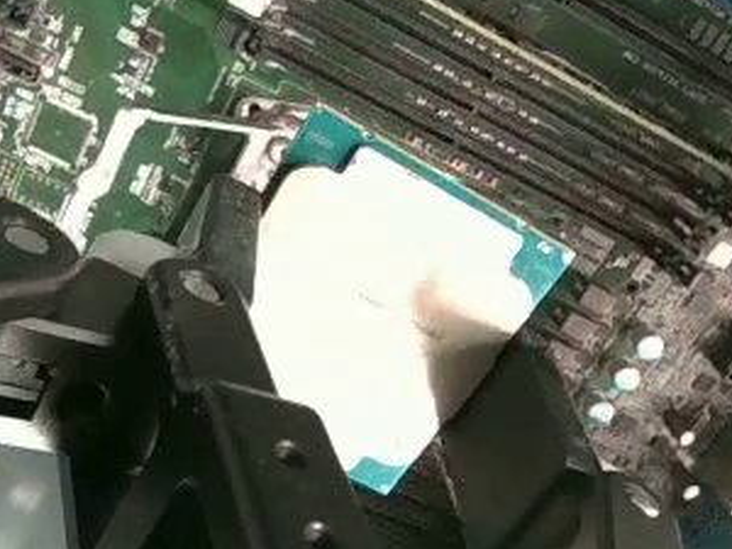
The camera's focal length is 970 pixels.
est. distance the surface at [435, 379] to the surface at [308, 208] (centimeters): 3.4
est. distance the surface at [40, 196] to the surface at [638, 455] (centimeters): 21.0
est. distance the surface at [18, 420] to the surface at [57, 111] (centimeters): 18.5
